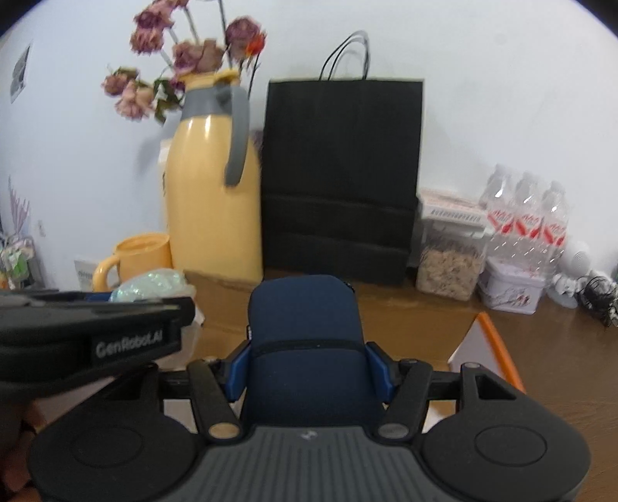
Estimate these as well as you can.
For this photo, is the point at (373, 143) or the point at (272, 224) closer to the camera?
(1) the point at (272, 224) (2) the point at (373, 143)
2
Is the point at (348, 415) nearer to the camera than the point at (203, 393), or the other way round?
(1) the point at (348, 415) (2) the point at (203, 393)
2
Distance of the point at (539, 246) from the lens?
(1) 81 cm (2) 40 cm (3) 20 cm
2
